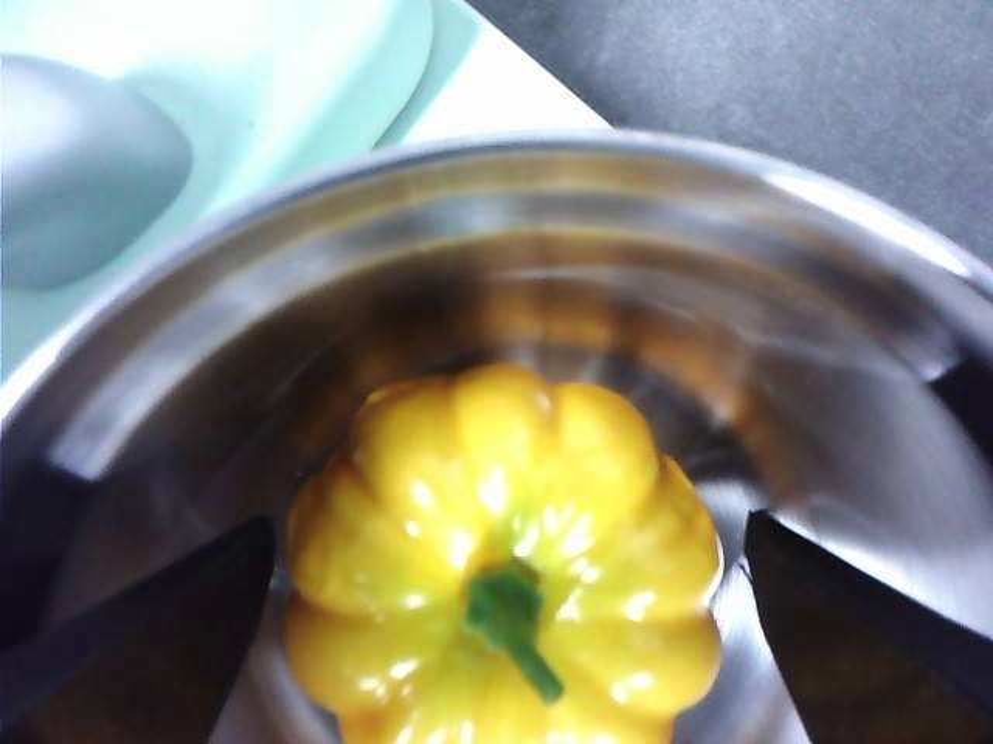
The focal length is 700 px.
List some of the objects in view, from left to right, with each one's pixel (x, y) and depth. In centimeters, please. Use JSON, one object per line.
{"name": "silver spoon", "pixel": [89, 163], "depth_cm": 10.4}
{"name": "light green tray", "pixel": [264, 93], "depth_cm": 12.6}
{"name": "metal bowl", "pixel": [779, 329], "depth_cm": 11.1}

